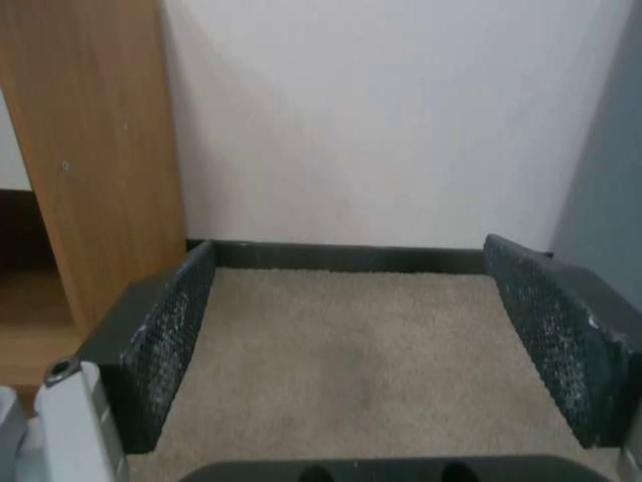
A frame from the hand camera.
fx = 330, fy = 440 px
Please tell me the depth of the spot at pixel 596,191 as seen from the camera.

63.8 cm.

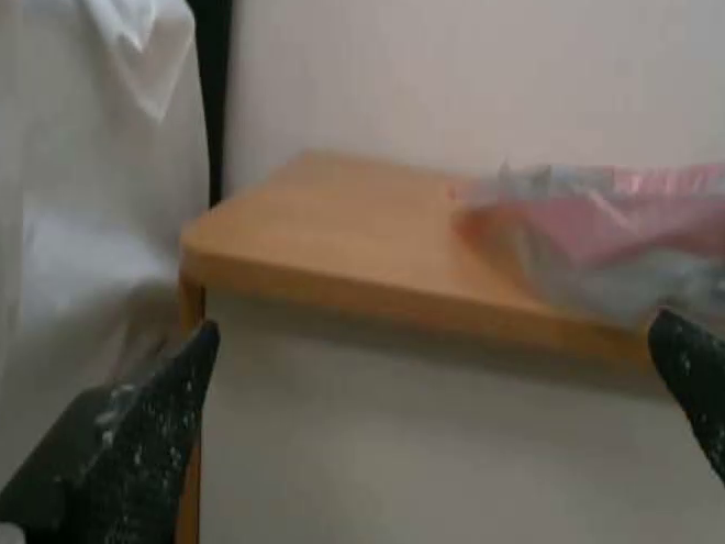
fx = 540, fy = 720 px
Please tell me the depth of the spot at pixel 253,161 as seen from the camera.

59.1 cm.

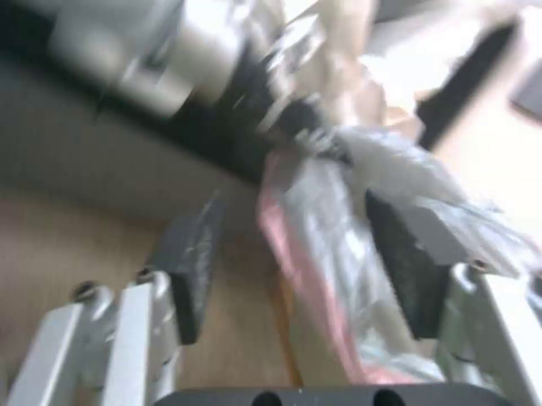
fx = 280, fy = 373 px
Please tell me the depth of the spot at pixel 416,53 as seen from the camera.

51.7 cm.

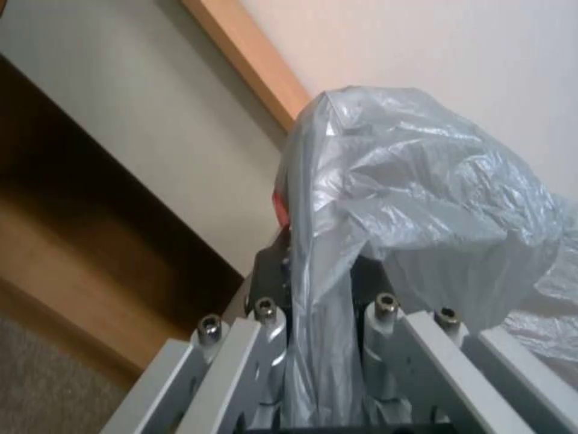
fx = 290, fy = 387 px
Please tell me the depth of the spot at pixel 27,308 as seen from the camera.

41.7 cm.

